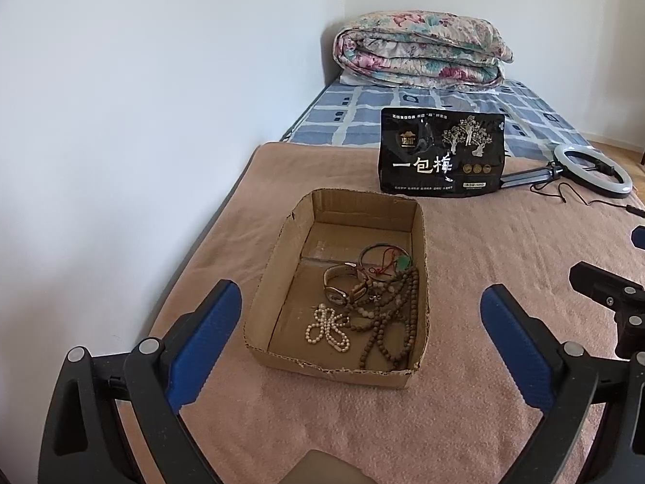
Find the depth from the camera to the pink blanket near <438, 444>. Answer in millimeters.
approx. 208 mm
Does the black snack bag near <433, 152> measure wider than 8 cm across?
yes
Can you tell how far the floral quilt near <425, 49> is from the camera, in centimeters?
approx. 105.7 cm
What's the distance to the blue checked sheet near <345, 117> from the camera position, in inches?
approx. 35.0 in
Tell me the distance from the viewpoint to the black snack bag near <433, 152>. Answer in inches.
approx. 19.9 in
